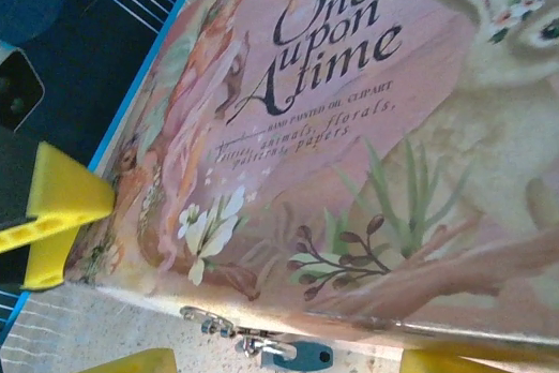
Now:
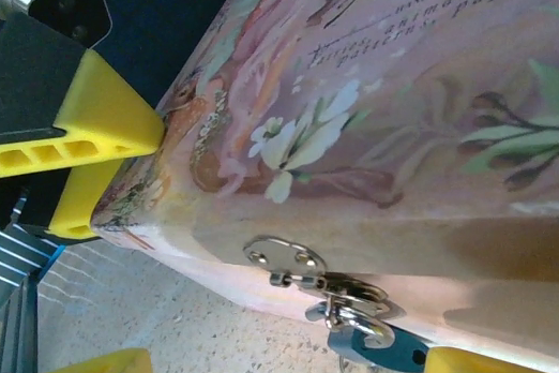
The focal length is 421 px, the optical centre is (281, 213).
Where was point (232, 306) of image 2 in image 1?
[190, 342]
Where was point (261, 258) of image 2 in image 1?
[192, 318]
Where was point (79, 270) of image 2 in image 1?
[42, 328]
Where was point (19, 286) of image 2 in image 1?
out of view
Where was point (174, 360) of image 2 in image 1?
out of view
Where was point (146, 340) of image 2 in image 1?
out of view
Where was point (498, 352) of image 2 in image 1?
[373, 350]
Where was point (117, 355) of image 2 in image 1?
on the gripper
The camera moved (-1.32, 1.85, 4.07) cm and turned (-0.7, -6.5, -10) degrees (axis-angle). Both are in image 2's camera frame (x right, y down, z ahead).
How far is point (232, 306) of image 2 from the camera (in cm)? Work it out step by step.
Same point in image 1: (190, 342)
Lens distortion: small
Corrected for the turn = (190, 342) rotated by (0.7, 6.5, 10) degrees = (219, 321)
Shift in y = 321 - 306 = 15 px
Pixels from centre = 321 - 213 = 108 px
Depth = (focal length * move down - pixels from centre * move ahead) / shift = (421 * 1.85 - 108 * 4.07) / 15 = (778.85 - 439.56) / 15 = 339.29 / 15 = 22.6 cm
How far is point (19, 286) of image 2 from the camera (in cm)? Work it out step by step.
Same point in image 1: out of view, so can't triangulate
Estimated depth: about 58.1 cm
